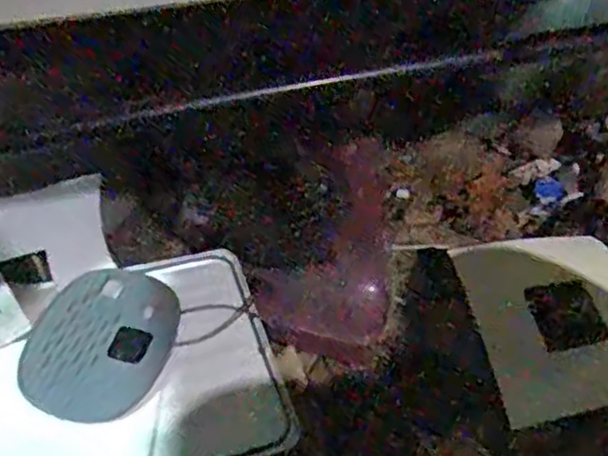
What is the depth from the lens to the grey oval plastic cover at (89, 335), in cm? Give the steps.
Opposite edges: (24, 345), (173, 345)
Physical span across the view ≈ 17.2 cm
Span in the image = 173 − 24 = 149 px
Focal length ≈ 700 px
Distance from the camera = focal length × physical span / span in the image = 700 × 17.2 / 149 = 80.8 cm
